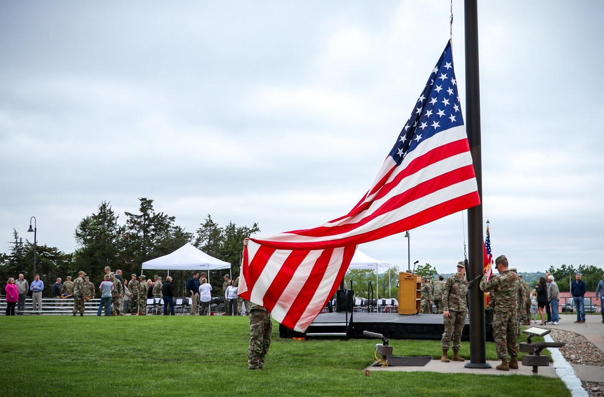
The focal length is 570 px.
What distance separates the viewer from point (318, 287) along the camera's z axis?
907 cm

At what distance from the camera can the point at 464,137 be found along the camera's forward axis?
951cm

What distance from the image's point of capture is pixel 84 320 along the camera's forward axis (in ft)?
73.0

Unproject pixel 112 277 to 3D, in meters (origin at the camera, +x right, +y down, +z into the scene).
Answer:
(-9.19, 3.81, 27.44)

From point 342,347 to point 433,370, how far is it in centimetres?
429

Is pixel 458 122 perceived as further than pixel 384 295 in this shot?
No

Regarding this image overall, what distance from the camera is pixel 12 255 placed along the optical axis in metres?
61.8

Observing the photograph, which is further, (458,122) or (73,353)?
(73,353)

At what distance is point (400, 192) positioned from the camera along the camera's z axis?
921 cm

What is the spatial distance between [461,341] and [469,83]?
346 inches

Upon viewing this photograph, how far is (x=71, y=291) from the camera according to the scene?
113ft

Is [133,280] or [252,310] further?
[133,280]

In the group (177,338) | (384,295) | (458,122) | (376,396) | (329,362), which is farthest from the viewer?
(384,295)

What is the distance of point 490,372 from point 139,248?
219 ft

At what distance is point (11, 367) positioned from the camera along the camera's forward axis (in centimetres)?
1024

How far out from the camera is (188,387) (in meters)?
8.69

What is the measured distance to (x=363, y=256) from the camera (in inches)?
1321

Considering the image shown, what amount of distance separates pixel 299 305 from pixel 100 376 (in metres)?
3.66

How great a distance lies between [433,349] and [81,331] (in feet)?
34.1

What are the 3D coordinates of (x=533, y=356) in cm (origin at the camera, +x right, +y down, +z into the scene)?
(402, 275, 984)

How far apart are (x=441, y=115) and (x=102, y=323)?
1558 centimetres

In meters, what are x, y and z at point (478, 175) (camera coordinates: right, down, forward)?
(3.29, -0.43, 10.55)

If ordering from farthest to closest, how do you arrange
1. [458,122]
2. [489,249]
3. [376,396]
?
[489,249]
[458,122]
[376,396]
